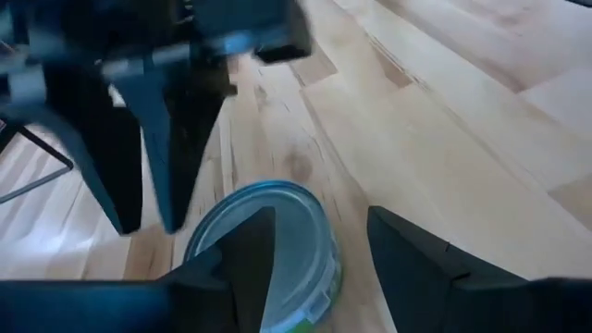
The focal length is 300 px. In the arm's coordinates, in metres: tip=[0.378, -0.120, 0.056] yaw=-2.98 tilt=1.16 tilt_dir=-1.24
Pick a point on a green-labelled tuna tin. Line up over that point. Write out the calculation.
Green-labelled tuna tin: pixel (305, 283)
Where the gripper would land: (364, 292)
Error right in the picture ≈ -0.024 m
Error up in the picture ≈ 0.000 m
Picture right, in the arm's axes = (cos(yaw), sin(yaw)) = (cos(-2.98), sin(-2.98)) = (-0.987, -0.161)
Picture up, in the arm's axes = (-sin(yaw), cos(yaw)) = (0.161, -0.987)
Move = error right × picture right + error up × picture up = -0.024 × (-0.987, -0.161) + 0.000 × (0.161, -0.987) = (0.024, 0.004) m
Target = tip + move = (0.378, -0.120) + (0.024, 0.004) = (0.402, -0.116) m
Length of the move = √(0.024² + 0.004²) = 0.024 m
Lined up before the move (within 0.02 m)? 0.024 ≥ 0.02, so no
